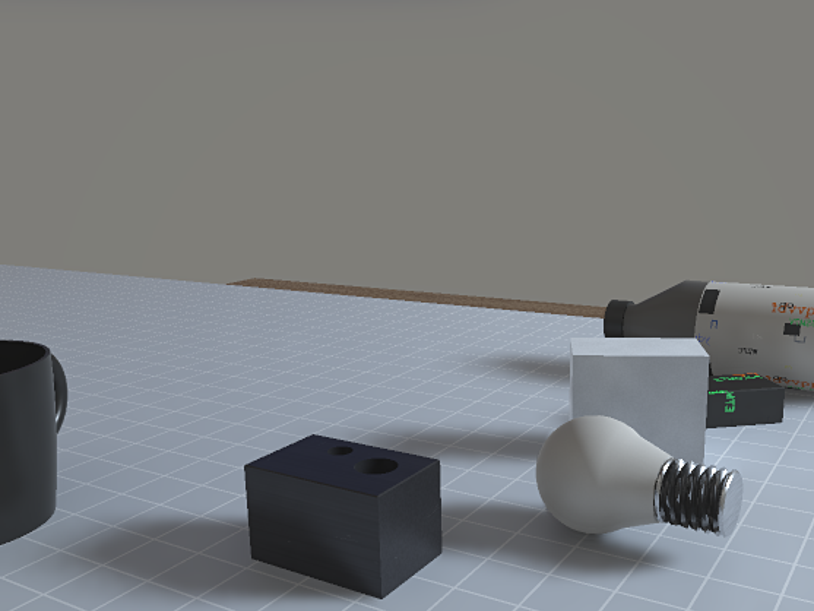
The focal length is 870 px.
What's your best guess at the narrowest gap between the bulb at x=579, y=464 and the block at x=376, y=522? 4 centimetres
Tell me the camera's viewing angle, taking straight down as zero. 79°
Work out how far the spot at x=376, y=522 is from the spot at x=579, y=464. 8 centimetres
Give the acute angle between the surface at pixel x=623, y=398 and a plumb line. 0°
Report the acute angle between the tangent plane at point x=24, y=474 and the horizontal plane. 84°
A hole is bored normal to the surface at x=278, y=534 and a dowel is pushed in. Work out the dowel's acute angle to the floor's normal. 90°
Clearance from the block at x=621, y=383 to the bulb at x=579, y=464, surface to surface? 5 centimetres
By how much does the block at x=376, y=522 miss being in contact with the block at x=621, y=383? 12 centimetres
